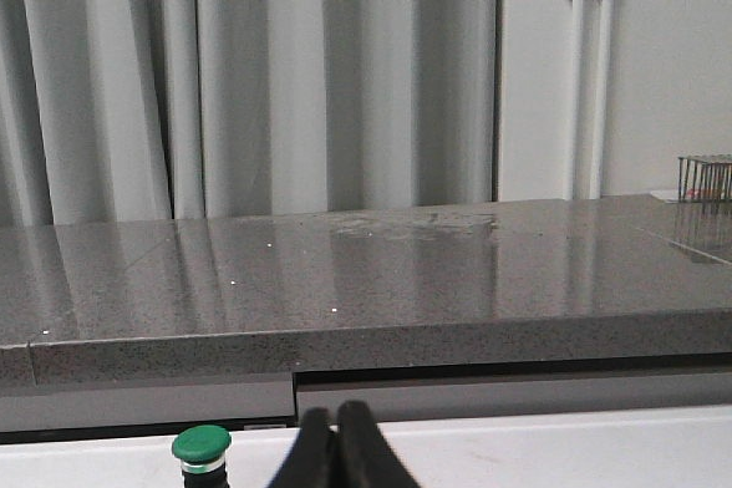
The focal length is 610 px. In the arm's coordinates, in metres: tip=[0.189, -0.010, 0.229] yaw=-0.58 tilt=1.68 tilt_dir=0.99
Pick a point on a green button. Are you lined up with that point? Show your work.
Green button: pixel (204, 479)
Going straight down, the gripper lands: below the picture
Error right in the picture ≈ -0.096 m
Error up in the picture ≈ 0.249 m
Picture right, in the arm's axes = (cos(yaw), sin(yaw)) = (cos(-0.58), sin(-0.58)) = (0.836, -0.548)
Picture up, in the arm's axes = (-sin(yaw), cos(yaw)) = (0.548, 0.836)
Move = error right × picture right + error up × picture up = -0.096 × (0.836, -0.548) + 0.249 × (0.548, 0.836) = (0.056, 0.261) m
Goal = tip + move = (0.189, -0.010) + (0.056, 0.261) = (0.245, 0.251) m
Distance to move = √(0.056² + 0.261²) = 0.267 m
Lined up (within 0.02 m)? 0.267 ≥ 0.02, so no
